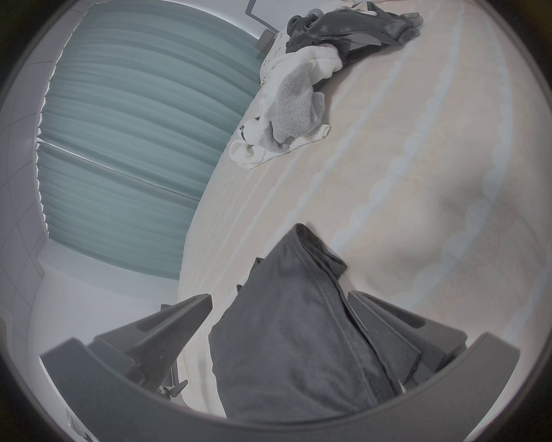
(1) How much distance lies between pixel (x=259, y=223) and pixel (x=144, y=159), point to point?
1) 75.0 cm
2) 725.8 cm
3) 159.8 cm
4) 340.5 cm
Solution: 3
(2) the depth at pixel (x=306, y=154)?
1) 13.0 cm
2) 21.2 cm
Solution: 2
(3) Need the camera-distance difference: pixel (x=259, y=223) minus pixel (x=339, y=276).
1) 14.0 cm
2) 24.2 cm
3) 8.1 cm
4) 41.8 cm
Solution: 1
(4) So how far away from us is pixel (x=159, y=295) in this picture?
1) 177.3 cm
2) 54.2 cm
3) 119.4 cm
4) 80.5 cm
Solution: 1
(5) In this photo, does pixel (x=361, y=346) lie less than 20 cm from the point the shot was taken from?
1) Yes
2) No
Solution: 1
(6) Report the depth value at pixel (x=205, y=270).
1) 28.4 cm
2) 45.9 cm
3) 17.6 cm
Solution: 2
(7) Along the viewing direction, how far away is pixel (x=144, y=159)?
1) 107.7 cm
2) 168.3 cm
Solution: 1
